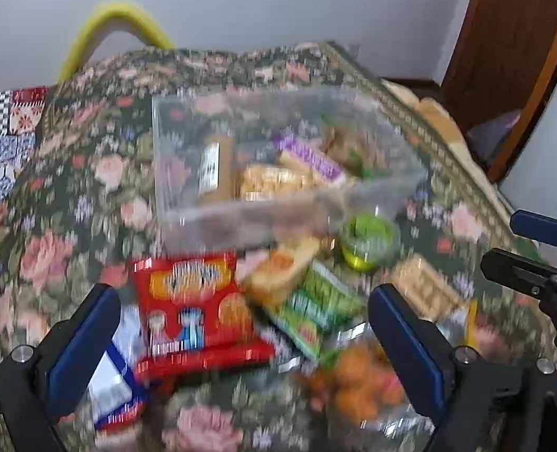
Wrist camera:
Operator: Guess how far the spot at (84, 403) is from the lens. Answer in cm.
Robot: 18.7cm
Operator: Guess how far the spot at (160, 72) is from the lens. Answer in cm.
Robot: 47.8cm
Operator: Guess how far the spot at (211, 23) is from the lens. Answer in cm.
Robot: 120.4cm
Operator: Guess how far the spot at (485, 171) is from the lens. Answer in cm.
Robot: 146.8cm
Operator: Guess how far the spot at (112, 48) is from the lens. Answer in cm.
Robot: 109.3cm
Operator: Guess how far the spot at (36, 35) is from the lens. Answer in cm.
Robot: 86.8cm
